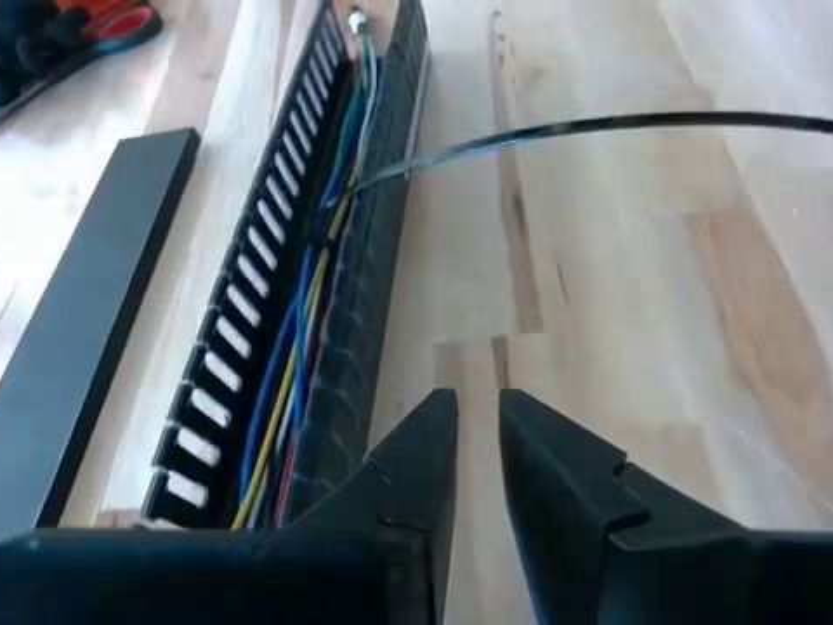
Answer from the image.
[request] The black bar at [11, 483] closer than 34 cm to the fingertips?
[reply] yes
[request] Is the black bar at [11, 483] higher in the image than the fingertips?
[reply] no
